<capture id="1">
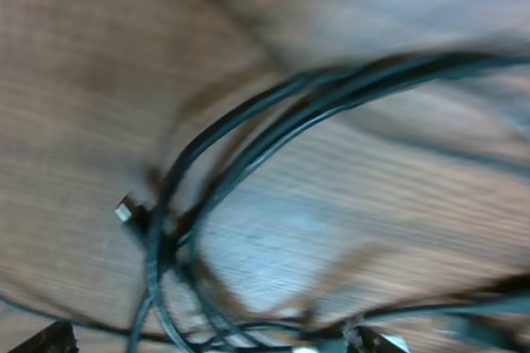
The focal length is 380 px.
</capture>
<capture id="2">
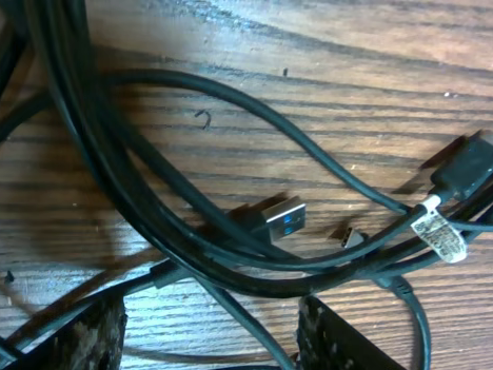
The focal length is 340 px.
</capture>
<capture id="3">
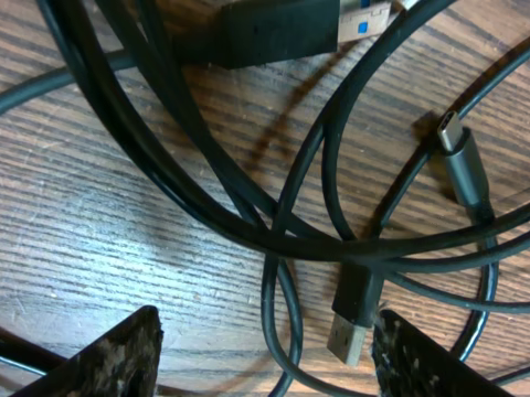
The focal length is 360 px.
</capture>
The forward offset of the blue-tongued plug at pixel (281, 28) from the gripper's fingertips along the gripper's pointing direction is 0.7 inches.
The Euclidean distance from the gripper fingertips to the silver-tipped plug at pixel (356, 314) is 1.0 inches.
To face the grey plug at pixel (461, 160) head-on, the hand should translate 2.1 inches right and 1.6 inches up.
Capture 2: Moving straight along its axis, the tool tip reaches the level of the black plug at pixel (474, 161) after 1.3 inches.
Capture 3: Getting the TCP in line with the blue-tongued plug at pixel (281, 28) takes 0.1 inches right and 2.8 inches up.
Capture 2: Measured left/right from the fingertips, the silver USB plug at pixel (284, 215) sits 0.8 inches right.
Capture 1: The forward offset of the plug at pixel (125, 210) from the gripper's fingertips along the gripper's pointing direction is 2.5 inches.
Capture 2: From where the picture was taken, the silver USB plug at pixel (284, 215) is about 4.1 inches away.
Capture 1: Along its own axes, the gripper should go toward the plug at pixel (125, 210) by 1.3 inches left and 0.2 inches up.
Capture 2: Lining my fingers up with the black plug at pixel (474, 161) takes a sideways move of 3.3 inches right.
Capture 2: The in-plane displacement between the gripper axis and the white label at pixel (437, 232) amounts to 2.8 inches right and 0.5 inches up.
